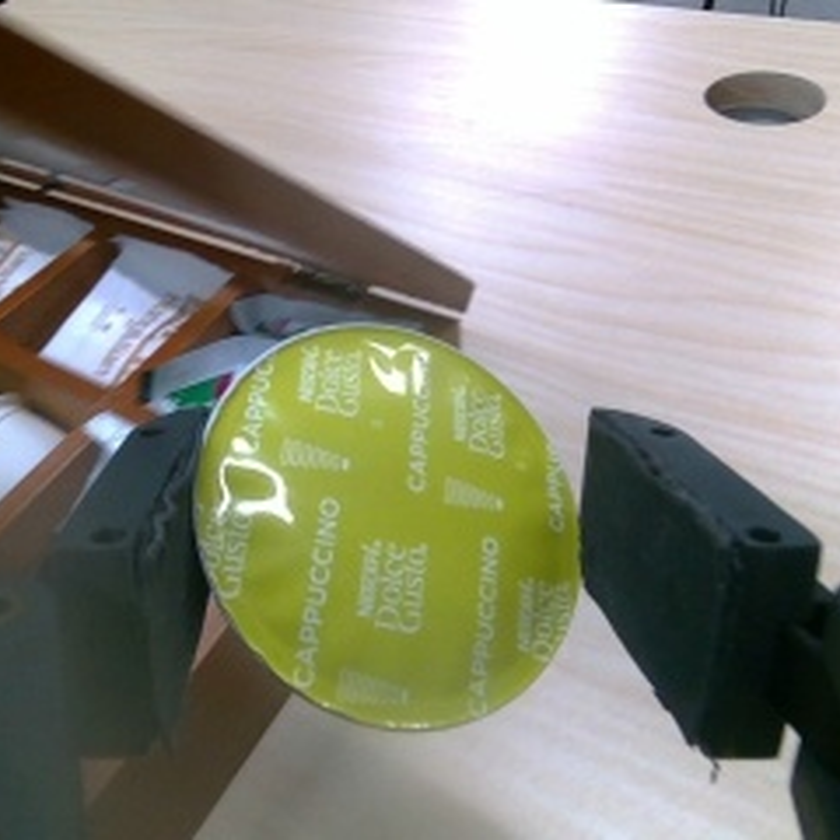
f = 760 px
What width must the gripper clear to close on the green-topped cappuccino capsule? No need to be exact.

~5 centimetres

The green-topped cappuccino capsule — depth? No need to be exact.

~9 centimetres

